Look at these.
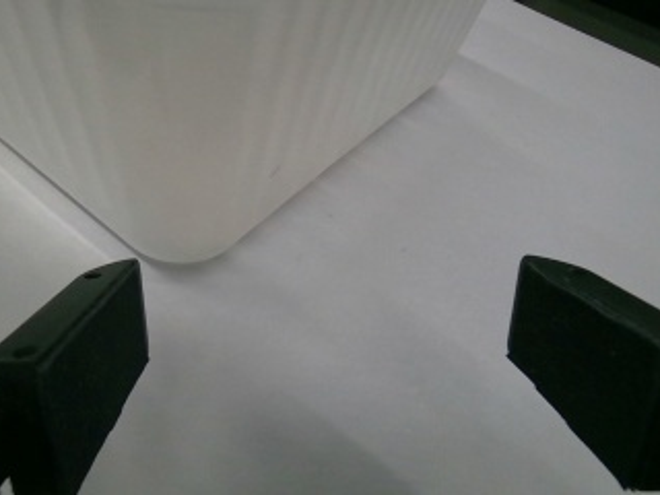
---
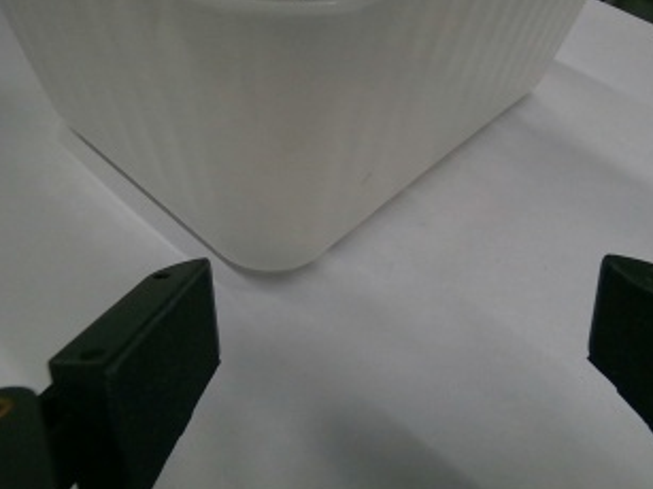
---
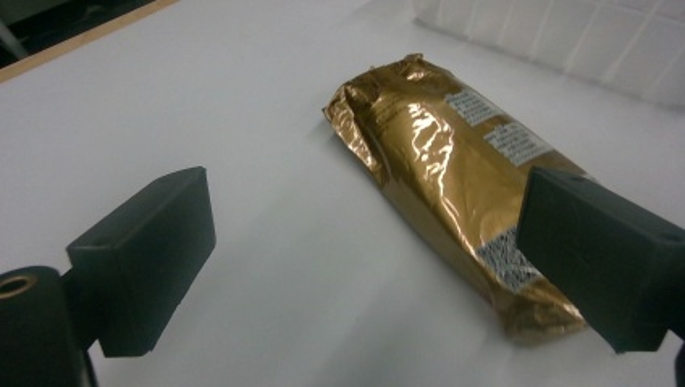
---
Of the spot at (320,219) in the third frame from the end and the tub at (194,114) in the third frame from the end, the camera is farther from the spot at (320,219) in the third frame from the end.
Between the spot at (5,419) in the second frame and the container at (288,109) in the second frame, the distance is 7.1 cm.
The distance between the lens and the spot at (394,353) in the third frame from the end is 15.1 cm.
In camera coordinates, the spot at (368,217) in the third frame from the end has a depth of 18.8 cm.
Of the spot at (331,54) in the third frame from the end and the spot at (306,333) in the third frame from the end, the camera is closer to the spot at (331,54) in the third frame from the end.
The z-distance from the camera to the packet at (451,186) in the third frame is 16.2 cm.
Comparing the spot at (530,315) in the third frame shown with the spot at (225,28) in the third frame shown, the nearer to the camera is the spot at (530,315) in the third frame shown.
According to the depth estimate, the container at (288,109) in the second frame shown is 9.8 cm from the camera.
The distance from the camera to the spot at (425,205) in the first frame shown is 20.4 cm.
